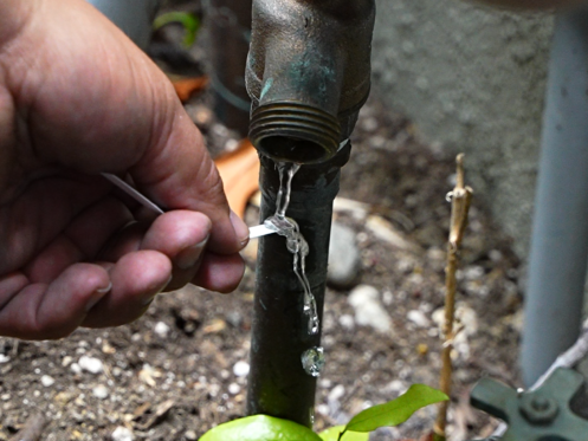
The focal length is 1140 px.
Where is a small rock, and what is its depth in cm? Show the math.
Pixel: (343, 257)
Opposite edges: (342, 225), (343, 287)
Apparent size = √((343 − 342)² + (287 − 225)²) = 62 px
True size ≈ 2.8 cm
Depth = focal length × true size ÷ apparent size = 1140 × 2.8 ÷ 62 = 51.5 cm
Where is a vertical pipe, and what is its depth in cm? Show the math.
Pixel: (288, 292)
Opposite edges: (273, 415), (307, 167)
Apparent size = √((307 − 273)² + (415 − 167)²) = 250 px
True size ≈ 7.4 cm
Depth = focal length × true size ÷ apparent size = 1140 × 7.4 ÷ 250 = 33.7 cm
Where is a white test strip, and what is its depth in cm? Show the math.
Pixel: (159, 211)
Opposite edges: (102, 175), (275, 232)
Apparent size = √((275 − 102)² + (232 − 175)²) = 182 px
True size ≈ 5.1 cm
Depth = focal length × true size ÷ apparent size = 1140 × 5.1 ÷ 182 = 31.9 cm
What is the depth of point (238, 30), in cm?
57.3
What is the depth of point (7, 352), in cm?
40.0
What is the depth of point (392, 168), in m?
0.598
